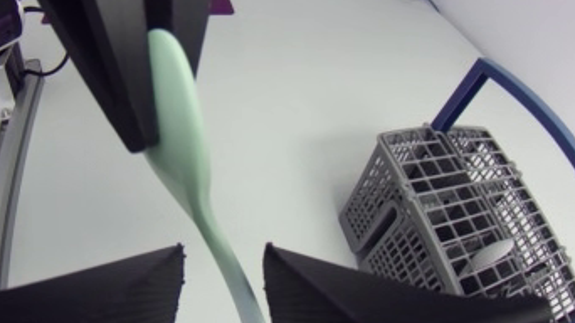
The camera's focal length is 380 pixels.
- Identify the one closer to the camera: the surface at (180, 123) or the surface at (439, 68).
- the surface at (180, 123)
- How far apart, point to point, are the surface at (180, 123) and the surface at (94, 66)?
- 0.9 inches
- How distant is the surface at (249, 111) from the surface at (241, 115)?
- 0.5 inches
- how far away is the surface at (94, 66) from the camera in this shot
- 2.8 inches
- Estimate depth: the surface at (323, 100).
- 20.9 inches
